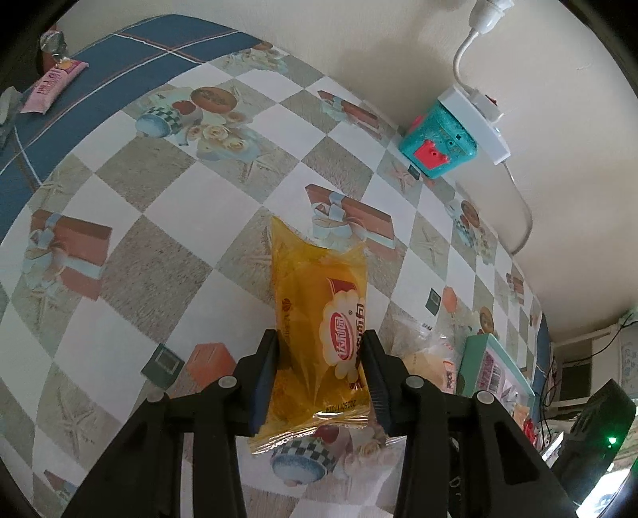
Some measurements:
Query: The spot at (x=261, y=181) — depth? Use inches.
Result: That's 7.2 inches.
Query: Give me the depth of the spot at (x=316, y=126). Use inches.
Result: Approximately 9.1 inches.
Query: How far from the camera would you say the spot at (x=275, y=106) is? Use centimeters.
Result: About 21.5 centimeters.
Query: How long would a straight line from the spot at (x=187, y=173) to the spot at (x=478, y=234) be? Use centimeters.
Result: It comes to 40.6 centimeters.
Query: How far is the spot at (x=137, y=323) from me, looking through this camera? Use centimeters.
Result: Looks like 11.8 centimeters.
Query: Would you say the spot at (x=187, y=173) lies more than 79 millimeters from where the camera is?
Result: Yes
